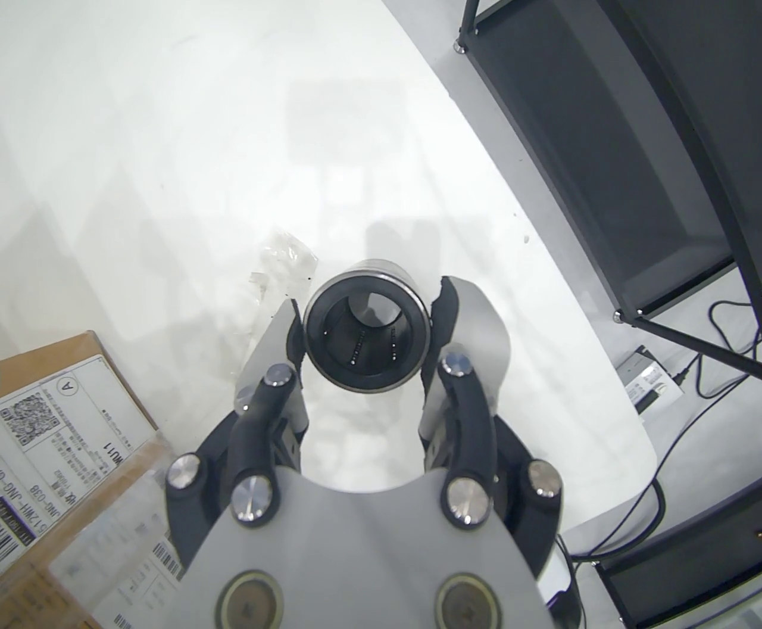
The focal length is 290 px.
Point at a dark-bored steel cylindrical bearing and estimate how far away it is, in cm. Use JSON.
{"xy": [364, 345], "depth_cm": 12.8}
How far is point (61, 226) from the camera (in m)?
0.191
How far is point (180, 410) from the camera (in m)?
0.212
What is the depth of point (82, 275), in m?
0.197
